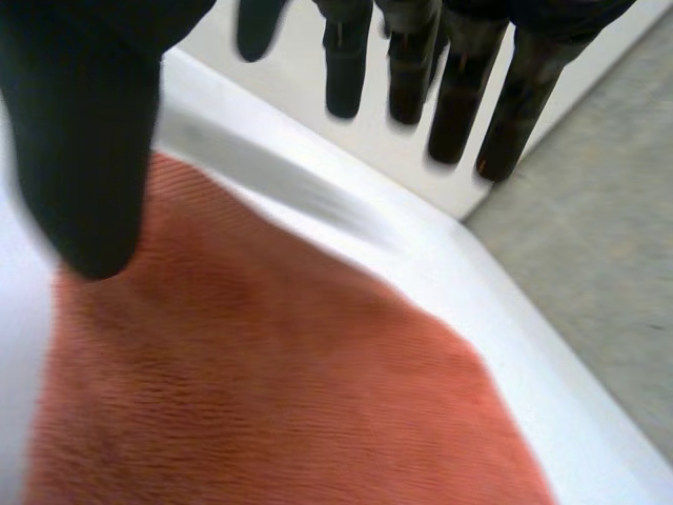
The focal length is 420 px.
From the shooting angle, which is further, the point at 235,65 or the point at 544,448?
the point at 235,65

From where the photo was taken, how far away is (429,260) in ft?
1.543

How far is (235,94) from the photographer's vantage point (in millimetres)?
508

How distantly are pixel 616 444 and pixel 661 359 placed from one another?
172 mm

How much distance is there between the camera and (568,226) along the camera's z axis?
0.663 metres

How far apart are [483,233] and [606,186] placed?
0.215 m

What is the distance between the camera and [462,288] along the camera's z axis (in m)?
0.470

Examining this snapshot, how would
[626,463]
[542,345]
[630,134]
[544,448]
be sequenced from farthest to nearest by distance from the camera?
[630,134], [542,345], [626,463], [544,448]

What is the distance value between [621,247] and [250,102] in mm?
555

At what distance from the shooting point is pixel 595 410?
44.8cm

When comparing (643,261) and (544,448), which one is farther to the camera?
(643,261)

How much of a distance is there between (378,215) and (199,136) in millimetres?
219

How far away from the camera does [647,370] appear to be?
519 millimetres

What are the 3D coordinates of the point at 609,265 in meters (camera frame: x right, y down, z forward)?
(0.401, 0.024, 0.596)

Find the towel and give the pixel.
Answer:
[264, 388]

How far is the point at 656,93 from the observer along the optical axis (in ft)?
2.055

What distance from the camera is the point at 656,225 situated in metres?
0.566

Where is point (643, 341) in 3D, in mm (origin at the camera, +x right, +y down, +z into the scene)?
(403, 120, 533)
